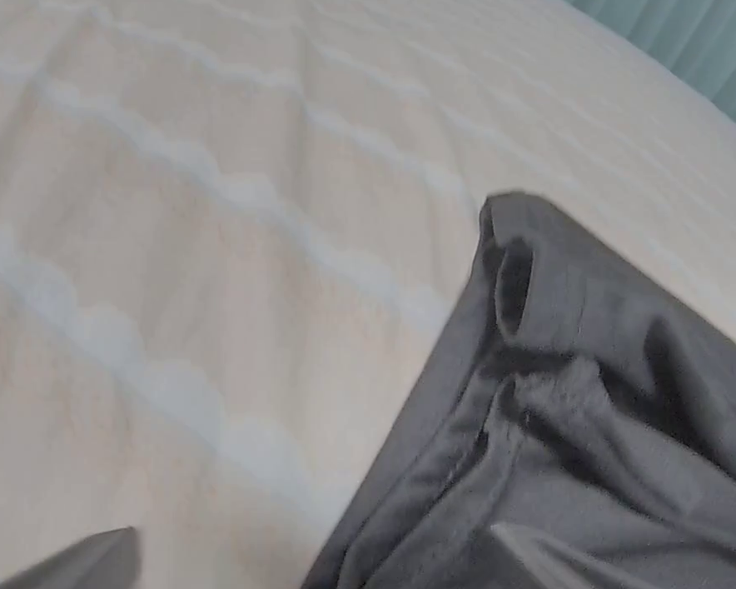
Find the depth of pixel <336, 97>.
Approx. 8.9in
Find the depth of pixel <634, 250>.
Approx. 9.4in
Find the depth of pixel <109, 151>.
Approx. 5.8in
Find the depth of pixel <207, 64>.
Approx. 8.2in
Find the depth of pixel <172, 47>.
Approx. 8.3in
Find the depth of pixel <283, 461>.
Approx. 4.2in
